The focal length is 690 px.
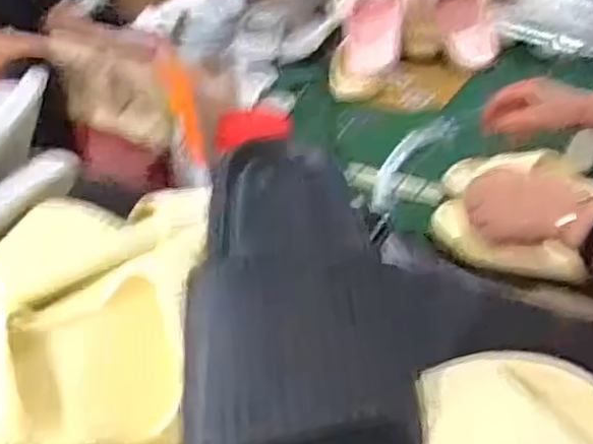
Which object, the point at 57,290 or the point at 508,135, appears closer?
the point at 57,290

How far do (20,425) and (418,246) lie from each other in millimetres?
602

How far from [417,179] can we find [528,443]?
2.086 ft

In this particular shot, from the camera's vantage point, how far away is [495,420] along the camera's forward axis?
354mm

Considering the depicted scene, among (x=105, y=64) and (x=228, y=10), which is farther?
(x=228, y=10)

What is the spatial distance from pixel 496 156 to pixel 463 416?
63.0 centimetres

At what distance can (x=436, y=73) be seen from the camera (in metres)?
1.329

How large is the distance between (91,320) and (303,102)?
902mm

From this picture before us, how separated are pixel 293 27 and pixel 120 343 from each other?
1.155 metres

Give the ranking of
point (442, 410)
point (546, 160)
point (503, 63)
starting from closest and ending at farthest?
point (442, 410)
point (546, 160)
point (503, 63)

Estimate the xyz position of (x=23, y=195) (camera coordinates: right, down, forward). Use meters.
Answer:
(-0.202, -0.020, 0.504)

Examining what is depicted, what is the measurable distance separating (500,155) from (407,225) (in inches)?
6.71

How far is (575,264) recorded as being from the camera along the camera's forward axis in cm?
65.6

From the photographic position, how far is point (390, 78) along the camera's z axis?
122.5cm

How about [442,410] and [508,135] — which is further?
[508,135]

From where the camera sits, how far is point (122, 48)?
2.474 ft

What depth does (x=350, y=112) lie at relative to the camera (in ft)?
3.991

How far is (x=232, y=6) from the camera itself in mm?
1827

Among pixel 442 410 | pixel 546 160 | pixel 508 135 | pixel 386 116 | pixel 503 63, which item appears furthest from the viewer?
pixel 503 63

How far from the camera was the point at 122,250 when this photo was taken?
1.499ft

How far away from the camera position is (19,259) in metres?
0.434

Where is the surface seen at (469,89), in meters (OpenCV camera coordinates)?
(0.304, -0.233, 1.213)

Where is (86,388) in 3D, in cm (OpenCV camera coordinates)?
(-11.6, 9.2, 37.8)
